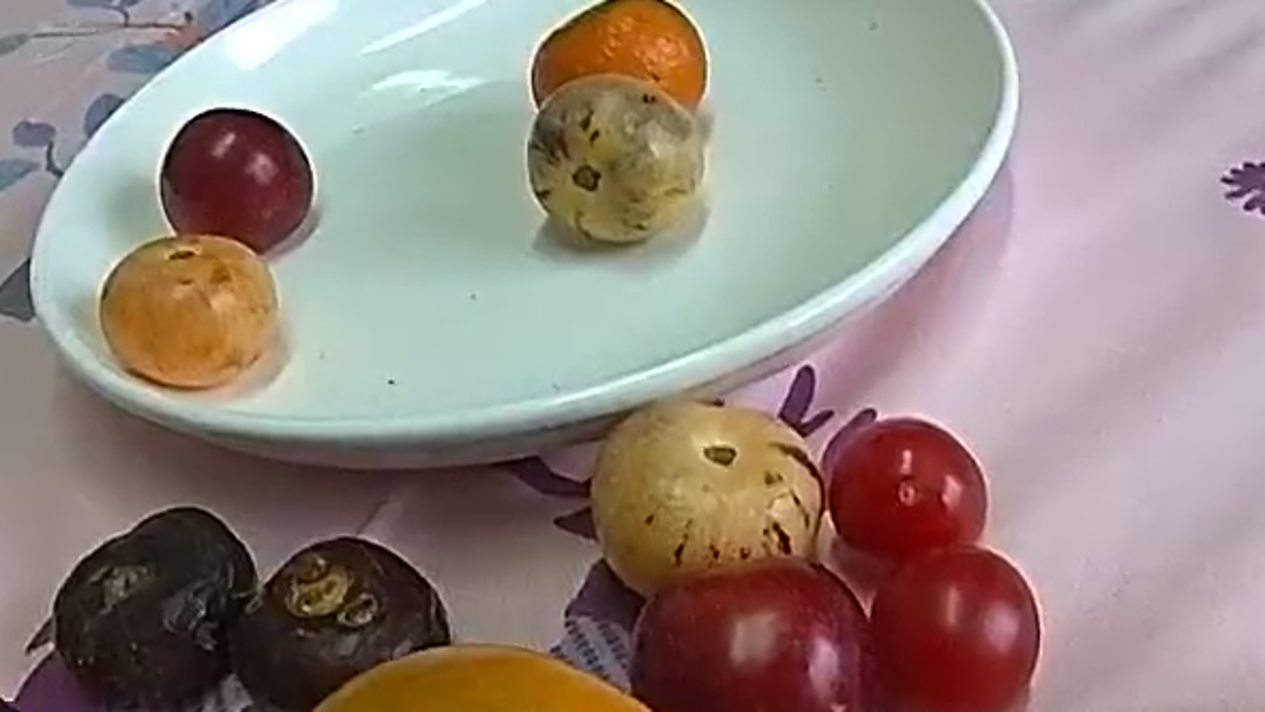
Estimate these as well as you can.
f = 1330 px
How wide does the mangosteen at <149, 605> measure? Spell it out.
Answer:
four centimetres
how far apart the mangosteen at <149, 605> and the pink deer-print cloth at <1231, 236>
Spell it out.
Answer:
twenty-six centimetres
What's the range from the camera to the pink deer-print cloth at <1231, 236>? Spell it out.
Answer:
twenty-eight centimetres
